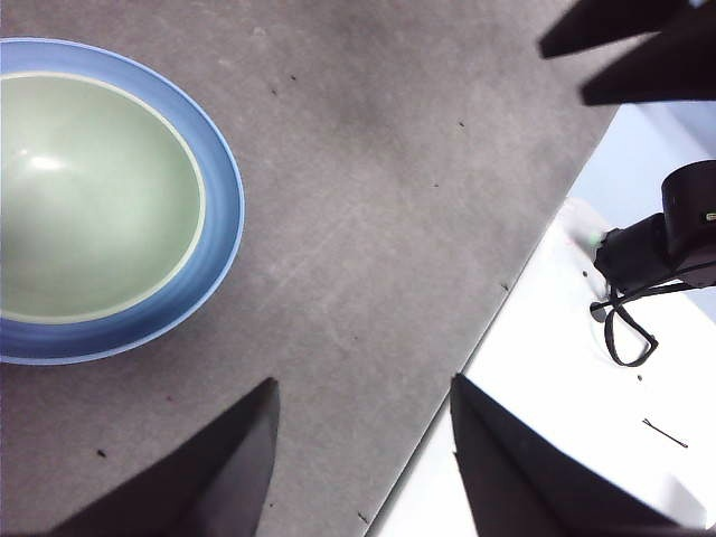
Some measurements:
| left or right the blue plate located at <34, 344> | left |
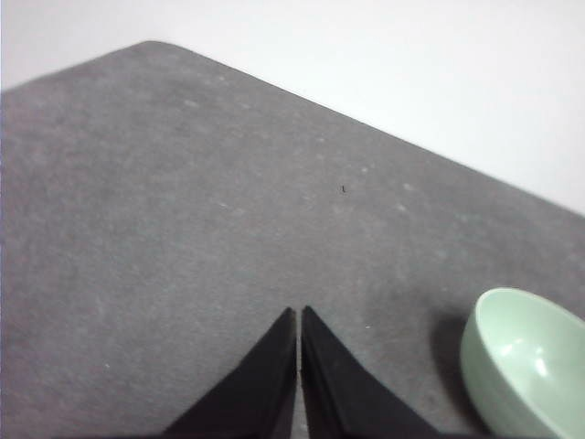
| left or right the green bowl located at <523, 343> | right |
